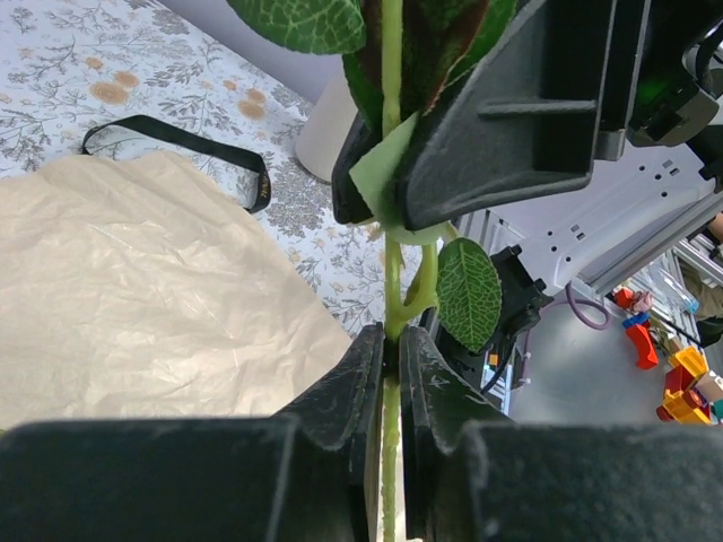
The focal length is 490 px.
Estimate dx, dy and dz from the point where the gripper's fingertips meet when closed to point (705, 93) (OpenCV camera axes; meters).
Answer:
(0.163, -0.111, 0.082)

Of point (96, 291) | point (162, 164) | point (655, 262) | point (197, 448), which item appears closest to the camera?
point (197, 448)

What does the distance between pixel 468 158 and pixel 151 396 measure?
0.387 m

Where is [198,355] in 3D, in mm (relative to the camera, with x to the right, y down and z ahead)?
(-149, 78, 460)

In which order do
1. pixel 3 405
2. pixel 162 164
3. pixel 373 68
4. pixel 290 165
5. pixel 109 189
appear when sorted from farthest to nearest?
pixel 290 165 > pixel 162 164 > pixel 109 189 > pixel 3 405 > pixel 373 68

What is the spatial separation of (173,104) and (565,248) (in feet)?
1.716

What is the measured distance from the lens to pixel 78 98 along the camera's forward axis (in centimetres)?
58.8

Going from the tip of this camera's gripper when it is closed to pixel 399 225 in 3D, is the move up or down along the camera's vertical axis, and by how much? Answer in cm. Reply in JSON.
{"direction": "up", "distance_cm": 3.1}

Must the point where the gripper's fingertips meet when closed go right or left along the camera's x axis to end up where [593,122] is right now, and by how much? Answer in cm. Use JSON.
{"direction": "right", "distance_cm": 5.8}

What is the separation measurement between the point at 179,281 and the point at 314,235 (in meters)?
0.187

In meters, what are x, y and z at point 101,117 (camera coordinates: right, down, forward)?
(-0.299, -0.177, 0.587)

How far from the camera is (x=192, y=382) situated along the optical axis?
1.453 feet

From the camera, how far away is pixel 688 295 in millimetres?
1005

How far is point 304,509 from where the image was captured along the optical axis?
40 millimetres

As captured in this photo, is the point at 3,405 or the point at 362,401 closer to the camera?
the point at 362,401

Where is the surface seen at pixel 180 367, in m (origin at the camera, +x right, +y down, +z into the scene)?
(-0.160, 0.086, 0.446)

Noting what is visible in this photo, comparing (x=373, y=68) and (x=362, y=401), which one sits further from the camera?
(x=373, y=68)

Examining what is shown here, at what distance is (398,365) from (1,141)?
0.553 meters

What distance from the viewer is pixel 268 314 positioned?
1.702 feet

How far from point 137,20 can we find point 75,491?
0.847 meters

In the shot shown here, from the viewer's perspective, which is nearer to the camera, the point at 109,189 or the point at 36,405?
the point at 36,405

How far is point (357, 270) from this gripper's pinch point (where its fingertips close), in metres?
0.476

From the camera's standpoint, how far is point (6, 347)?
39.4 cm

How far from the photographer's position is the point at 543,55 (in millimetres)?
136

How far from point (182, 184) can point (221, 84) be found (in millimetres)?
253

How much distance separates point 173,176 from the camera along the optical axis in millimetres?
553

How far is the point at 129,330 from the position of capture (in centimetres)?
44.5
